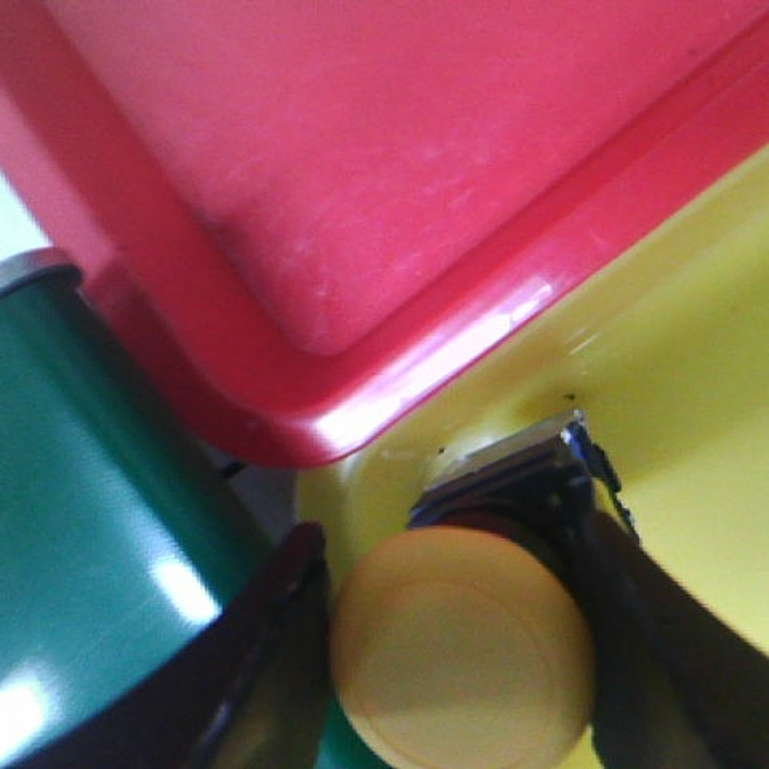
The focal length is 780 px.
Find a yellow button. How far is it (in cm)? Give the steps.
Location: (465, 657)
Endpoints: (332, 648), (591, 648)
Size in the image = 591 - 332 = 259 px
Actual size ≈ 3.3 cm
Distance = focal length * actual size / size in the image = 780 * 3.3 / 259 = 9.9 cm
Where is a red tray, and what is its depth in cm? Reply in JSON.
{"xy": [314, 201], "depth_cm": 19.6}
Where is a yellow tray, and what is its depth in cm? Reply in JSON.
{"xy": [760, 364], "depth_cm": 18.1}
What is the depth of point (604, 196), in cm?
15.9
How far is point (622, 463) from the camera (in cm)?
18.6
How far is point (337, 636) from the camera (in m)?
0.103
